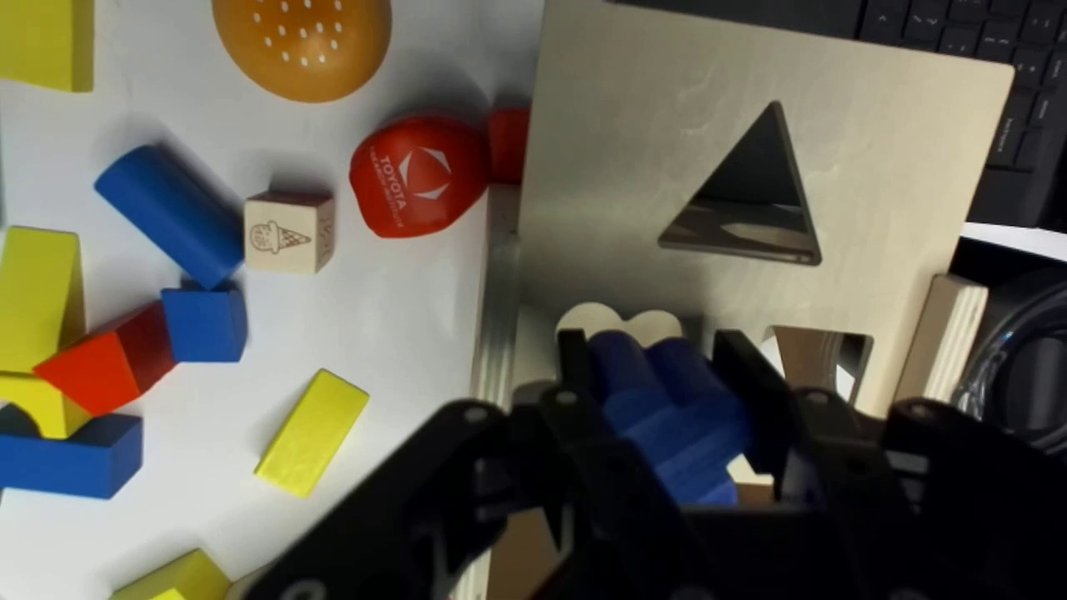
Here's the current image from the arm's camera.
Operator: An arrow in the image starts at the yellow block at (x=309, y=438) and ends at the red block at (x=112, y=365). Ignoring vertical movement, which way does it point, left or right?
Robot: left
Operator: Measuring sideways from the red block at (x=112, y=365), which edge of the frame, left or right, could a ruler reach in the shortest distance?
Robot: left
Operator: To move the yellow block at (x=309, y=438) farther from the middle of the picture, which way would it have to go, left or right?
Robot: left
